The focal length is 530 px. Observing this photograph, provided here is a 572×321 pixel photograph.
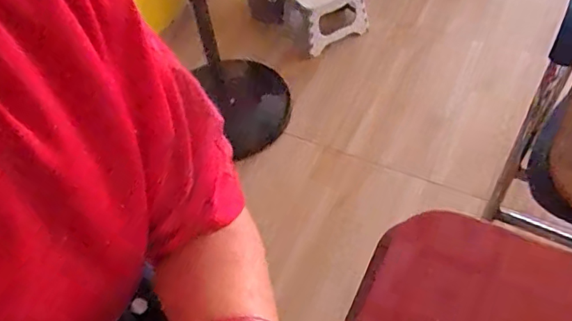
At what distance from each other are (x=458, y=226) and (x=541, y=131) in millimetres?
470

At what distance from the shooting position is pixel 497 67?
5.338 ft

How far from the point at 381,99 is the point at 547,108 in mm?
799

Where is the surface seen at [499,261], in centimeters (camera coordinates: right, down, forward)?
(19.0, 9.0, 46.7)

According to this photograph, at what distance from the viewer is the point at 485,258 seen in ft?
1.558

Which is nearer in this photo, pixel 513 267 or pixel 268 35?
pixel 513 267

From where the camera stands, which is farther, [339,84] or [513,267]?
[339,84]

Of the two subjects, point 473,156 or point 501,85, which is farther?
point 501,85

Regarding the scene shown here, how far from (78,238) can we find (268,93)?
1.323m

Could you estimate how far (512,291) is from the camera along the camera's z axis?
1.561 feet

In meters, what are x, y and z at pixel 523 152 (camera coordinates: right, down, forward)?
(0.399, -0.014, 0.874)

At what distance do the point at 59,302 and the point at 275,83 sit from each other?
4.266 ft

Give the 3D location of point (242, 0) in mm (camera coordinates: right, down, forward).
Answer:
(-142, -525, 1705)

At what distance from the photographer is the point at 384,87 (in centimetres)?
162.3

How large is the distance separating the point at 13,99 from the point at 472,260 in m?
0.403

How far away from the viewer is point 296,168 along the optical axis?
1528 millimetres

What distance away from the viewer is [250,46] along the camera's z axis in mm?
1769

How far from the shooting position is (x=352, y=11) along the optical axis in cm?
159.2

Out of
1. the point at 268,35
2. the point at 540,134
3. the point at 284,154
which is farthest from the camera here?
the point at 268,35

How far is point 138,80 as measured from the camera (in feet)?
0.873

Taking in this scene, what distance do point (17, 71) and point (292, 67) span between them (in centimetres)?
151.2

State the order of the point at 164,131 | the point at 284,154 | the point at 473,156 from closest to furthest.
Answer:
the point at 164,131 → the point at 473,156 → the point at 284,154

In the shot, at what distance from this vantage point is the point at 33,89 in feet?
0.754
